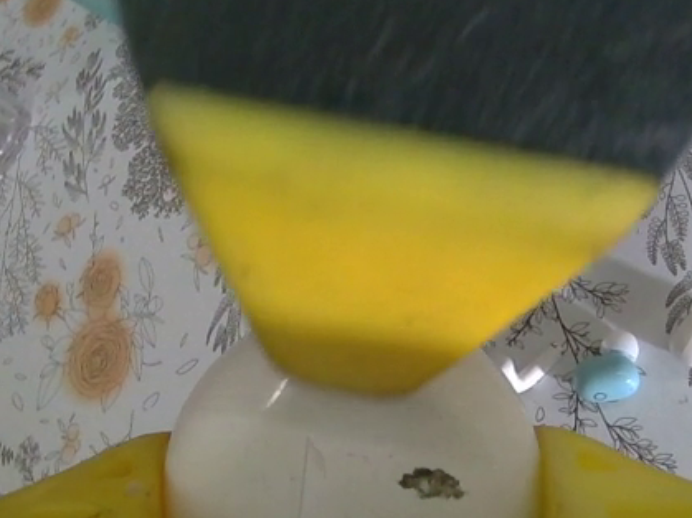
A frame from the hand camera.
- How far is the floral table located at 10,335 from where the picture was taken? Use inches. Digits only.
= 14.4
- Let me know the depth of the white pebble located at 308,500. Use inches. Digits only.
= 2.9
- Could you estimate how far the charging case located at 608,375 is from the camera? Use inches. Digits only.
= 8.6
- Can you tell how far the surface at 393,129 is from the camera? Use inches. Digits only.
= 1.6
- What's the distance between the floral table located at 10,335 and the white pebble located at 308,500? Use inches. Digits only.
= 13.6
